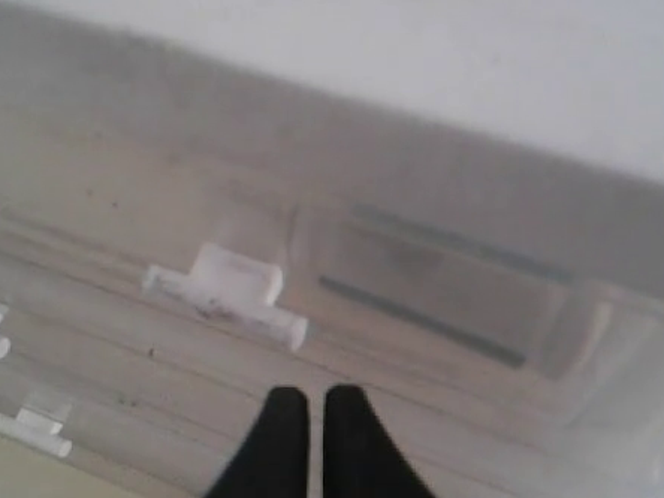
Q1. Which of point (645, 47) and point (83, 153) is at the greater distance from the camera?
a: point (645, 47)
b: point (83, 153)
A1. b

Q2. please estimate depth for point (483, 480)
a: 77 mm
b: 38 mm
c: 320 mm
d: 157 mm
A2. d

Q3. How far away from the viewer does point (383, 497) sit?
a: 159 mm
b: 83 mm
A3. b

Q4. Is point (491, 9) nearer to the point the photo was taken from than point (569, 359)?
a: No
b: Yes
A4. b

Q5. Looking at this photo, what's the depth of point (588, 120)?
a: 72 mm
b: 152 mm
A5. a

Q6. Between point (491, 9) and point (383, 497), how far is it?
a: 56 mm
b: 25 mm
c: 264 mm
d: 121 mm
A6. a

